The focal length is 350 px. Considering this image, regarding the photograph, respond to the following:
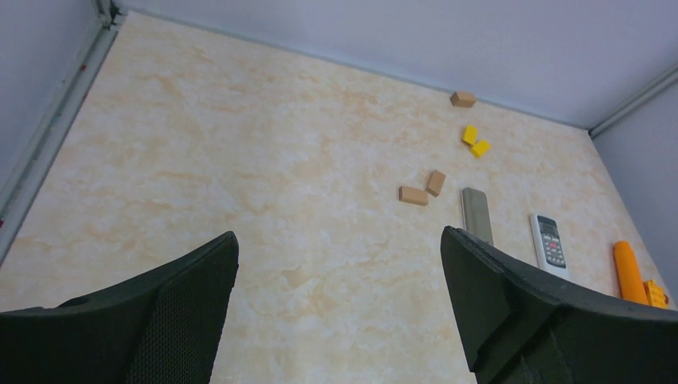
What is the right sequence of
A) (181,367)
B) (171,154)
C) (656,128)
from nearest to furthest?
(181,367)
(171,154)
(656,128)

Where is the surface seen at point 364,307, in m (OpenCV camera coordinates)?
(0.028, 0.161, 0.482)

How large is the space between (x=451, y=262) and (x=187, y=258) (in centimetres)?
9.7

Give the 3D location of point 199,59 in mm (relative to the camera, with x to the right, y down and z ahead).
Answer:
(-258, -236, 611)

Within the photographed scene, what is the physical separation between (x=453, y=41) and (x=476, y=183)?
0.995ft

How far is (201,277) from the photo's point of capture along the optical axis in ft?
0.35

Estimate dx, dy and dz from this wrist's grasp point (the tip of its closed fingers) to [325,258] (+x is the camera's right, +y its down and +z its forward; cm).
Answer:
(-2.8, 7.7, 34.9)

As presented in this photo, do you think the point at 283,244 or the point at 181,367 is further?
the point at 283,244

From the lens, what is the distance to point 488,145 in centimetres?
73.2

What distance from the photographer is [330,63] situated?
720 millimetres

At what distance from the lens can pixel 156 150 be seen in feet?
1.63

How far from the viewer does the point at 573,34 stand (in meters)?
0.72

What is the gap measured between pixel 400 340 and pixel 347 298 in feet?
0.31

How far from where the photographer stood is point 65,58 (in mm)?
539

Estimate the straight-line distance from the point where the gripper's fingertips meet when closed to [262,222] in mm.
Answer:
366

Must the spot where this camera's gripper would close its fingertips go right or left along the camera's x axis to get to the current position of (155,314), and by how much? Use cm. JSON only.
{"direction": "left", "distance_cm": 4.4}

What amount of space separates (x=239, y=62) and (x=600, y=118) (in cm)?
94.1

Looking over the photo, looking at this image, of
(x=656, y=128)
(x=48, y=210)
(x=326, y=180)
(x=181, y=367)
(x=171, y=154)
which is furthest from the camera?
(x=656, y=128)

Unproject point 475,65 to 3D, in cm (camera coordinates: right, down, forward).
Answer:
(29.4, -28.5, 77.3)

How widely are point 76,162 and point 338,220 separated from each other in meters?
0.36

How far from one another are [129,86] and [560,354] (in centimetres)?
63.5

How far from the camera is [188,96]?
0.56 meters

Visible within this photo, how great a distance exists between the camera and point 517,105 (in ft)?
2.87

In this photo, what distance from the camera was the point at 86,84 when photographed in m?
0.53

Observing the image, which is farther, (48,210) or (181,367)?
(48,210)

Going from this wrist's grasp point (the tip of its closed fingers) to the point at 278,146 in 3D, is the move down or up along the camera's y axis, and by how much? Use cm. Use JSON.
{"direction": "up", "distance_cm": 9.5}

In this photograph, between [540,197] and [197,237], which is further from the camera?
[540,197]
